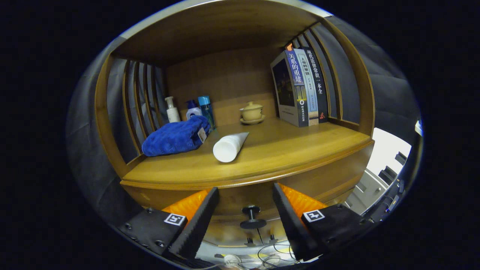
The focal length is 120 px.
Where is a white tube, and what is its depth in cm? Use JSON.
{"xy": [229, 147], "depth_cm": 18.5}
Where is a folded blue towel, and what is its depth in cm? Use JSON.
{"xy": [176, 137], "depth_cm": 24.8}
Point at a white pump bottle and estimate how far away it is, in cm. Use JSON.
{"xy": [172, 109], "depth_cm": 41.0}
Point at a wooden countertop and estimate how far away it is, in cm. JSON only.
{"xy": [285, 150], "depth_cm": 20.2}
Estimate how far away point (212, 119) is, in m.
0.43
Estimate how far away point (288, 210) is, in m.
0.08
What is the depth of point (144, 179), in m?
0.16
